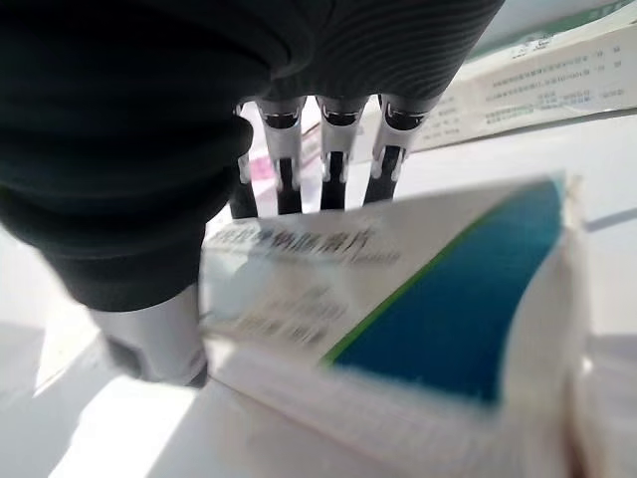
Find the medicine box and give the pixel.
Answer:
(398, 300)

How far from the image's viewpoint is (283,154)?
0.389 feet
